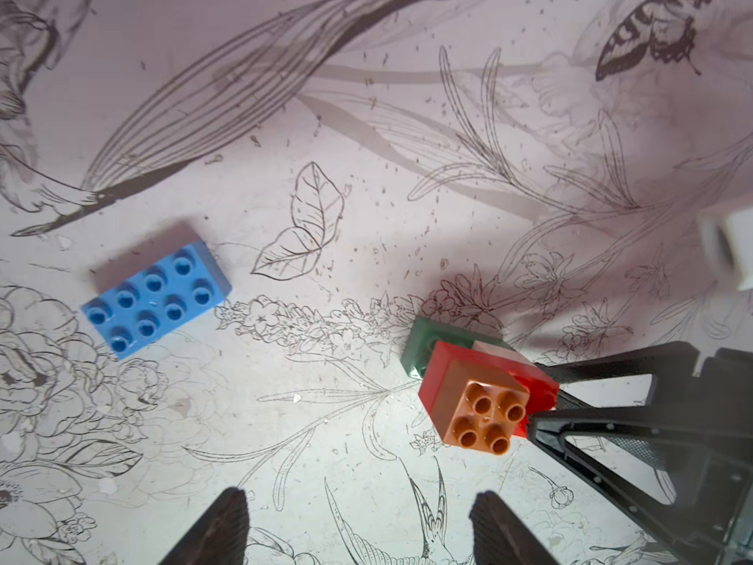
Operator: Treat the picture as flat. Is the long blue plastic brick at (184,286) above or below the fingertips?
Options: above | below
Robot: above
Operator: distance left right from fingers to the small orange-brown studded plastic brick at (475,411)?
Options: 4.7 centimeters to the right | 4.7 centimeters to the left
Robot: 4.7 centimeters to the right
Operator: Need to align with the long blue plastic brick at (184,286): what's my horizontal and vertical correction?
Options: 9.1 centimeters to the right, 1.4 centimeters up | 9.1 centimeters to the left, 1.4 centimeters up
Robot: 9.1 centimeters to the left, 1.4 centimeters up
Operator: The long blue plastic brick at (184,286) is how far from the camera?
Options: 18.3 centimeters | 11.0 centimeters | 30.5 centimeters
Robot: 18.3 centimeters
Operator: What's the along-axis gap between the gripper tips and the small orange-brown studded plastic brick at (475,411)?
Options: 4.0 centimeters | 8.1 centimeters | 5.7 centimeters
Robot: 5.7 centimeters
